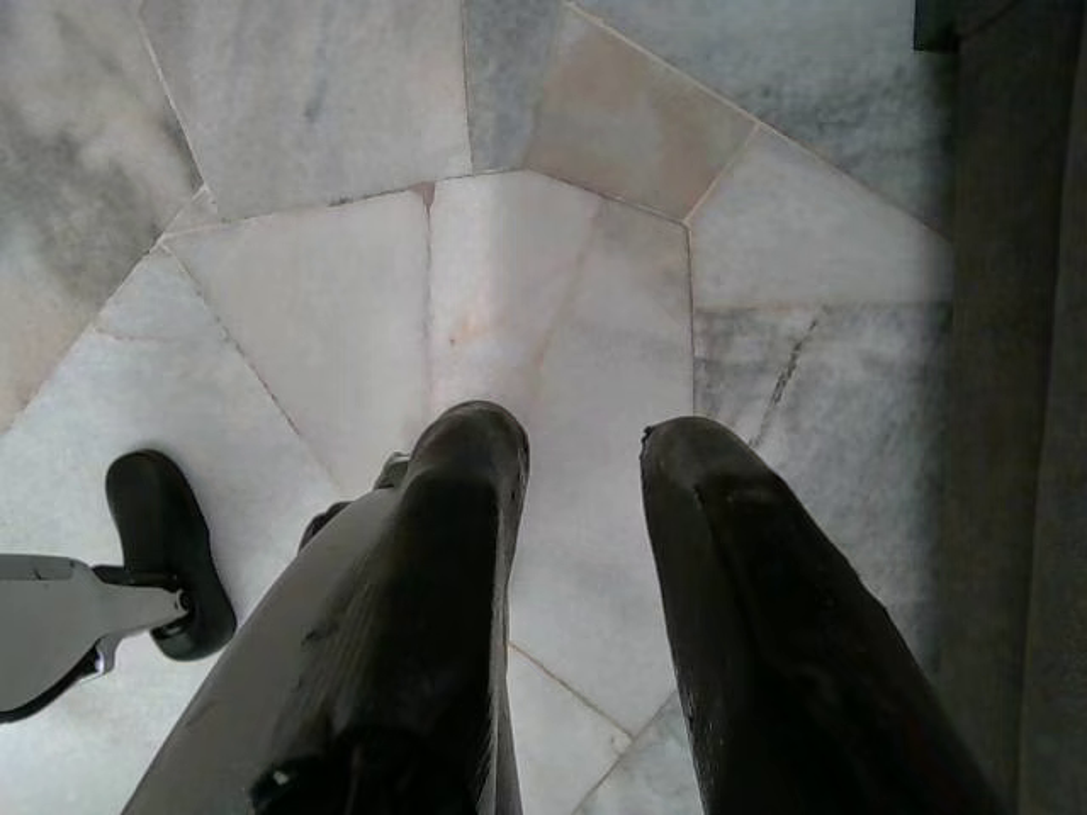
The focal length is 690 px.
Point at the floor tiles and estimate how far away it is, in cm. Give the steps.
Pixel: (306, 306)
Edge pixels: (261, 379), (429, 267)
Size in the image = √((429 − 261)² + (379 − 267)²) = 202 px
True size ≈ 18.6 cm
Distance = focal length × true size ÷ size in the image = 690 × 18.6 ÷ 202 = 63.5 cm
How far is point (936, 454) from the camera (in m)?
0.67
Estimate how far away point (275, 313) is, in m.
0.63
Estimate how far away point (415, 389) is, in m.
0.64
